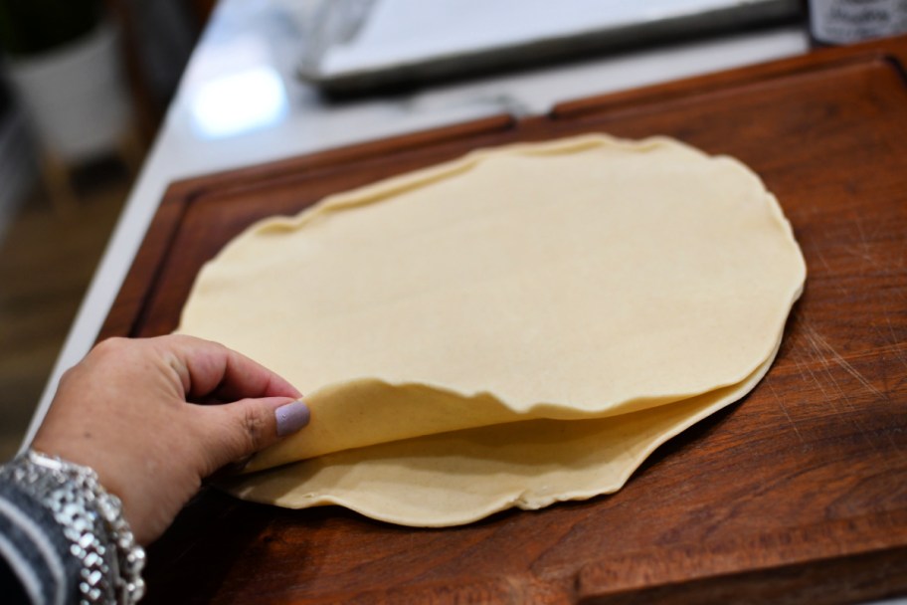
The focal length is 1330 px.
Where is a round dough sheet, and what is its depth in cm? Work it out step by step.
Position in the image: (503, 313)
Opposite edges: (180, 328), (802, 259)
Span in the image = sqrt((802 - 180)**2 + (328 - 259)**2) = 626 px
Actual span ~ 28.0 cm
Depth = focal length * actual span / span in the image = 1330 * 28.0 / 626 = 59.5 cm
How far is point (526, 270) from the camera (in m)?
0.609
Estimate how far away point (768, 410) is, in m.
0.528
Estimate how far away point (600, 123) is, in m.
0.701
